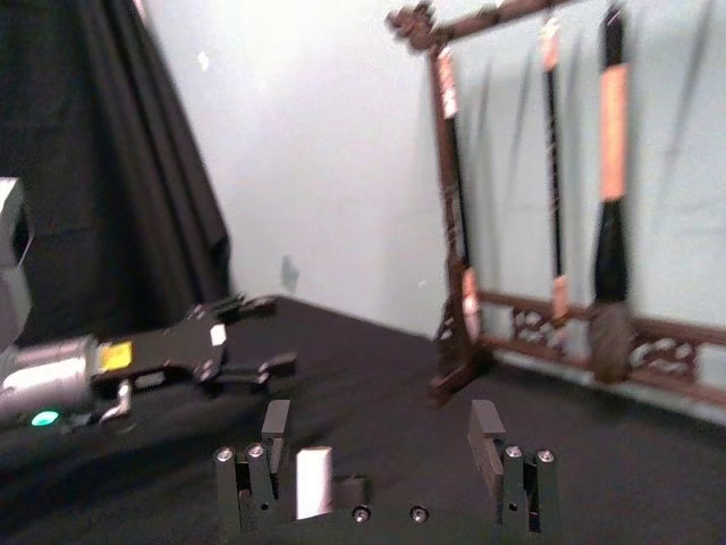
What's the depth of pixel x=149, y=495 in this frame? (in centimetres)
38.4 centimetres.
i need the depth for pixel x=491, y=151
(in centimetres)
43.4 centimetres.
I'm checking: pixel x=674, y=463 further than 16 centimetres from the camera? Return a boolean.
True
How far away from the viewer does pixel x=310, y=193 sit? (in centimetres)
69.8 centimetres.
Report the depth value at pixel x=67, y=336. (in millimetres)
850 millimetres.
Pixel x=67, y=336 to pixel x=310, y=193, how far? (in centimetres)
56.4 centimetres.
